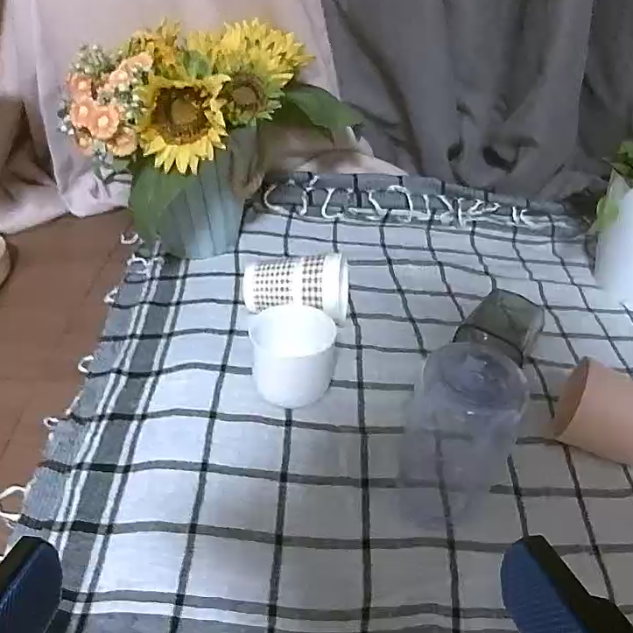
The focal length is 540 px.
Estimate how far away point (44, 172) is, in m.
0.72
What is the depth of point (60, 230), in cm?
70.0
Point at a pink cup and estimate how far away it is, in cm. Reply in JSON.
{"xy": [621, 407], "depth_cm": 36.3}
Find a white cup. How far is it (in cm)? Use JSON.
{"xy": [292, 355], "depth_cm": 43.7}
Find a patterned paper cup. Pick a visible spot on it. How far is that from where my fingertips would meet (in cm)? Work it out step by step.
Where the fingertips would meet: pixel (281, 528), depth ≈ 13.1 cm
Patterned paper cup: pixel (297, 284), depth ≈ 49.1 cm
Forward = object depth - fingertip depth = 49.1 - 13.1 = 36.0 cm
Right of the fingertips ≈ 1.4 cm
Down from the fingertips ≈ -13.0 cm
Total distance = √(forward² + right² + down²) = √(36.0² + 1.4² + (-13.0)²) = 38.3 cm
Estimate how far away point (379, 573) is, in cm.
33.6
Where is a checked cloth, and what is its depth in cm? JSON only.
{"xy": [288, 565], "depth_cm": 34.1}
